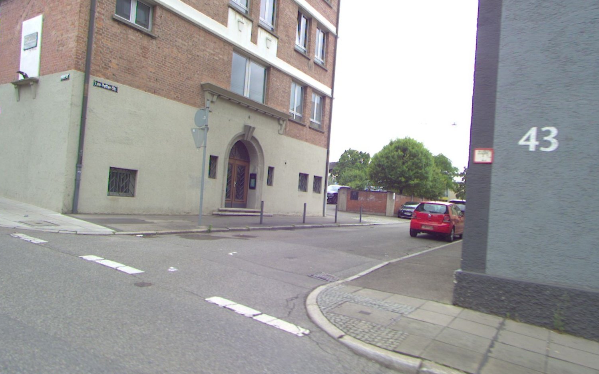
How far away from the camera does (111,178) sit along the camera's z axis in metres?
12.9

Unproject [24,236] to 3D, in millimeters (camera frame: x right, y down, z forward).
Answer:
(-5549, 970, 8225)

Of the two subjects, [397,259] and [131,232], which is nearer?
[397,259]

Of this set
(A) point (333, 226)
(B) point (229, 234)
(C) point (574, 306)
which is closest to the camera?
(C) point (574, 306)

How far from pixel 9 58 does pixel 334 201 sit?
88.2 ft

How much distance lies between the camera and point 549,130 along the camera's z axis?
4994mm

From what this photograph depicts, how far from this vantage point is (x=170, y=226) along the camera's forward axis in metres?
11.9

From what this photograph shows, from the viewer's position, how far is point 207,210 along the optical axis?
52.9 feet

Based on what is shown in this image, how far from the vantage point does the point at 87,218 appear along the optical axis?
11.5 meters

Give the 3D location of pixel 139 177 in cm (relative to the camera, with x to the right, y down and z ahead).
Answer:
(-540, -30, 1359)

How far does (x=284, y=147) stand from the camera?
797 inches

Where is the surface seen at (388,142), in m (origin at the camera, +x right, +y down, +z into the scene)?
(8.78, -4.24, 38.46)

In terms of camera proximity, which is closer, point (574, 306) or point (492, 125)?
point (574, 306)

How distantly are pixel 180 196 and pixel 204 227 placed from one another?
311 centimetres

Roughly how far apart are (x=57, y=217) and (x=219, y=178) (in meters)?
6.62

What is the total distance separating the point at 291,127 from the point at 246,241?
36.7 ft

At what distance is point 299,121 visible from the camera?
22068 millimetres

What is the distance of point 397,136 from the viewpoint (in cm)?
3704

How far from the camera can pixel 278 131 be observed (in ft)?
64.9

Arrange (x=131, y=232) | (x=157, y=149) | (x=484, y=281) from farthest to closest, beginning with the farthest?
(x=157, y=149), (x=131, y=232), (x=484, y=281)

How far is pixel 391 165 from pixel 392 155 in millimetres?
934

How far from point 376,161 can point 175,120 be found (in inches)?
1011

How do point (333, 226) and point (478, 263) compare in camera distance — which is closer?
point (478, 263)
